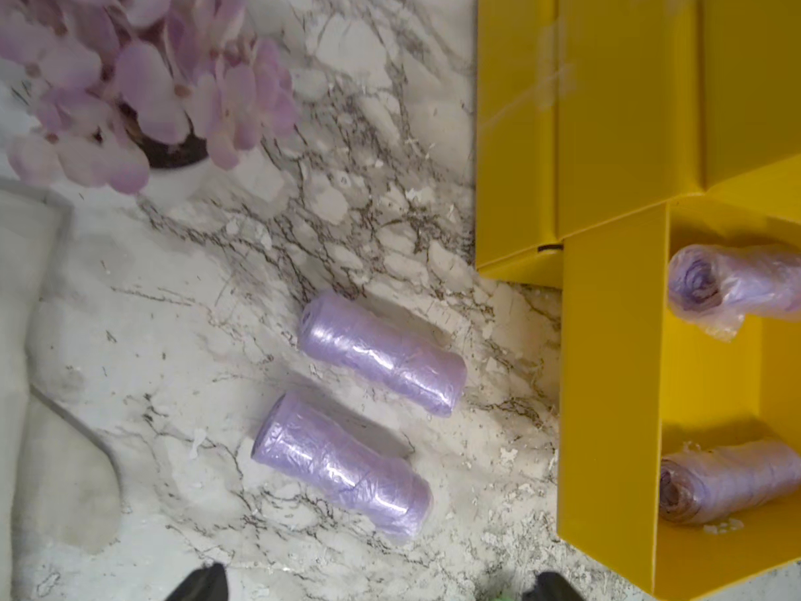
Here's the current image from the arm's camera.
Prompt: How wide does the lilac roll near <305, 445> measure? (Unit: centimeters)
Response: 3.4 centimetres

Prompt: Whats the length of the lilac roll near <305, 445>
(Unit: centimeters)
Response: 10.2 centimetres

